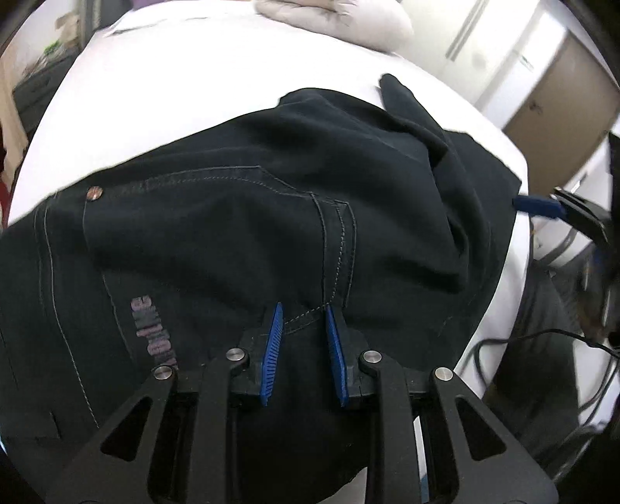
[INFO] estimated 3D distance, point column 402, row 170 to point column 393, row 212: 3.2 centimeters.
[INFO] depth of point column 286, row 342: 10.9 centimeters.
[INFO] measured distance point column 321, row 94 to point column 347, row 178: 11.2 centimeters.
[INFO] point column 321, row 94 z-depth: 18.7 centimeters.
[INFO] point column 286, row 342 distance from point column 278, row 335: 1.4 centimeters.
